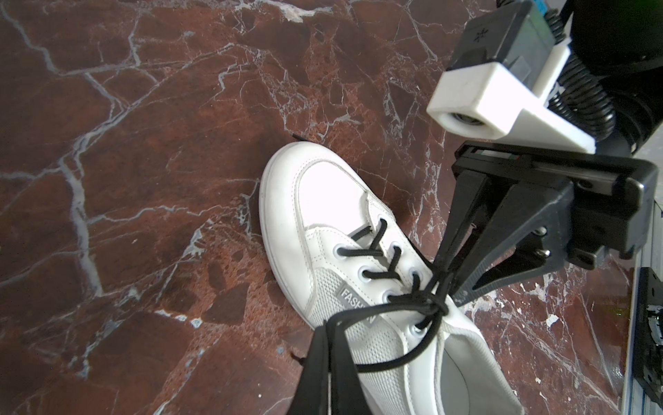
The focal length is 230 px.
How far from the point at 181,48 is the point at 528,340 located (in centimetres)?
44.3

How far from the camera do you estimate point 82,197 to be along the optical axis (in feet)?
0.473

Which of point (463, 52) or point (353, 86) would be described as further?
point (353, 86)

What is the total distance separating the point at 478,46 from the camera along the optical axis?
0.106 metres

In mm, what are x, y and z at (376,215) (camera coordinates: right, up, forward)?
(32, -6, 160)

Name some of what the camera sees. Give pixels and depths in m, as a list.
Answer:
- knot (436,305): 0.126 m

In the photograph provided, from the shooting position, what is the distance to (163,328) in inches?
5.70

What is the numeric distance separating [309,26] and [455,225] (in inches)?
9.34

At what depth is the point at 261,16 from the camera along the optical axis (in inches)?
8.96

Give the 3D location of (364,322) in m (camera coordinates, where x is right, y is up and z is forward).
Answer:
(0.020, -0.063, 0.134)

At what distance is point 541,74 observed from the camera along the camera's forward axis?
0.340ft

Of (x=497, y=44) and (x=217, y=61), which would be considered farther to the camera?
(x=217, y=61)

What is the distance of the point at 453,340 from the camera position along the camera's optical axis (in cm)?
13.6

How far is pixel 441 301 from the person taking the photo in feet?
0.422

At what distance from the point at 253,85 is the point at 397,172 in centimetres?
16.0

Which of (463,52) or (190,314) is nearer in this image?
(463,52)

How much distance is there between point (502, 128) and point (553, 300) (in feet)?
1.052

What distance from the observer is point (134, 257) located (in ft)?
0.483
